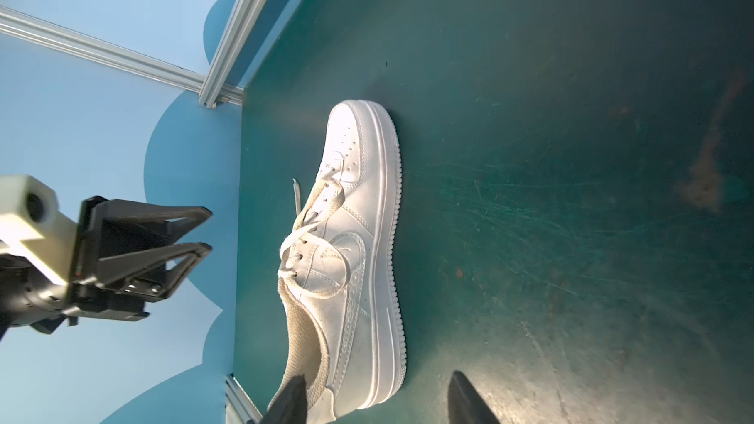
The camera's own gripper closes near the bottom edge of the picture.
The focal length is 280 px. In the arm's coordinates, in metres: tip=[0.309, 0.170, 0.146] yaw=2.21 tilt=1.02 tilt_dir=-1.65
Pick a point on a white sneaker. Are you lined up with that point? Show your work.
White sneaker: at (337, 291)
Spot straight below the gripper: (530, 328)
Gap right in the picture ~ -0.107 m
Gap up in the picture ~ 0.020 m
Picture right, in the arm's axes = (cos(yaw), sin(yaw)) = (cos(2.21), sin(2.21)) = (-0.597, 0.803)
Picture up, in the arm's axes = (-sin(yaw), cos(yaw)) = (-0.803, -0.597)
Move = gap right * picture right + gap up * picture up = -0.107 * (-0.597, 0.803) + 0.020 * (-0.803, -0.597) = (0.048, -0.098) m
Goal = tip + move = (0.309, 0.170) + (0.048, -0.098) = (0.357, 0.072) m
Distance to move = sqrt(0.048**2 + (-0.098)**2) = 0.109 m
Lined up (within 0.02 m)? 0.109 >= 0.02, so no
